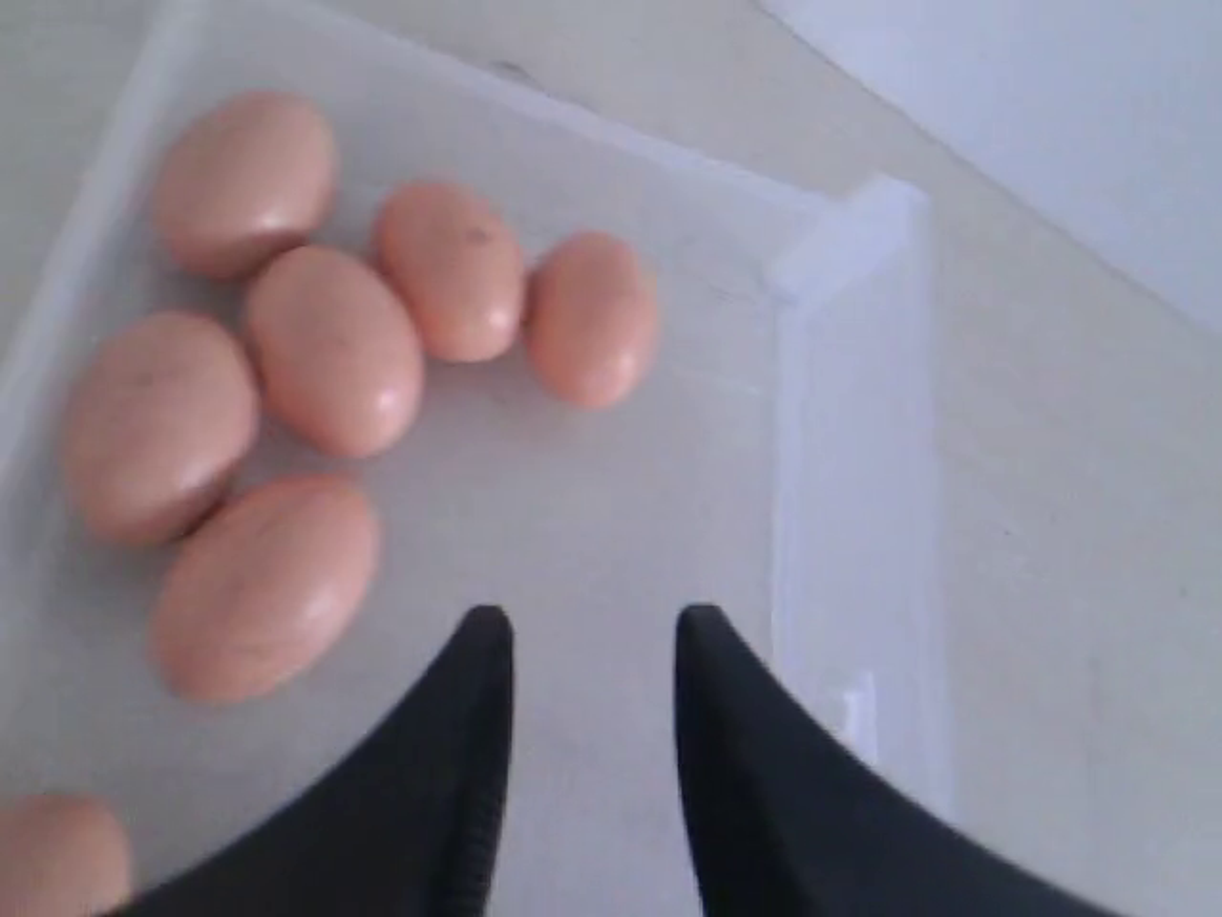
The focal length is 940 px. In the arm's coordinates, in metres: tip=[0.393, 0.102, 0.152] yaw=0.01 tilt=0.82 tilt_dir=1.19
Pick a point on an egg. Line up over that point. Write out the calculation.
Egg: at (243, 186)
Spot straight below the gripper: (369, 734)
Offset right in the picture ≈ -0.055 m
Offset up in the picture ≈ 0.133 m
Picture right, in the arm's axes = (cos(yaw), sin(yaw)) = (cos(0.01), sin(0.01)) = (1.000, 0.010)
Picture up, in the arm's axes = (-sin(yaw), cos(yaw)) = (-0.010, 1.000)
Move = offset right · picture right + offset up · picture up = -0.055 · (1.000, 0.010) + 0.133 · (-0.010, 1.000) = (-0.056, 0.132) m
Target = tip + move = (0.393, 0.102) + (-0.056, 0.132) = (0.337, 0.234) m
Distance to move = √((-0.056)² + 0.132²) = 0.143 m
Lined up before moving (within 0.02 m)? 0.143 ≥ 0.02, so no
